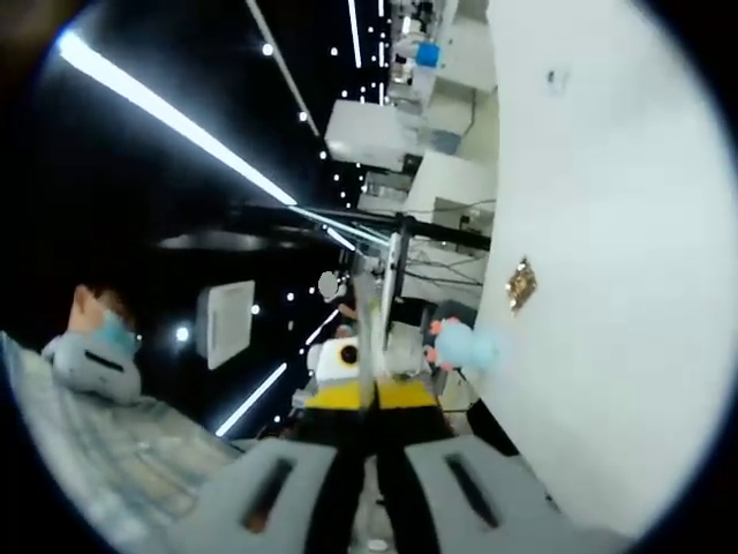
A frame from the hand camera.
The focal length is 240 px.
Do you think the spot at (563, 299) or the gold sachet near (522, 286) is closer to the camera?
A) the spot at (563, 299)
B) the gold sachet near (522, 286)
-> A
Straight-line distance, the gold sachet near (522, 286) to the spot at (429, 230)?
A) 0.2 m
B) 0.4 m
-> B
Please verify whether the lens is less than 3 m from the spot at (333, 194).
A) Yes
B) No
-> B
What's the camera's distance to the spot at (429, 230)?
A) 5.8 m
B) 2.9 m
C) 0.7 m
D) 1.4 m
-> C
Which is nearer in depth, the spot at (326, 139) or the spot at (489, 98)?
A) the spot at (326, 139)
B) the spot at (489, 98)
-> B
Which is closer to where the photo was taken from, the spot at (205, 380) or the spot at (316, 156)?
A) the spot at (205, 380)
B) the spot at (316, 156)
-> A
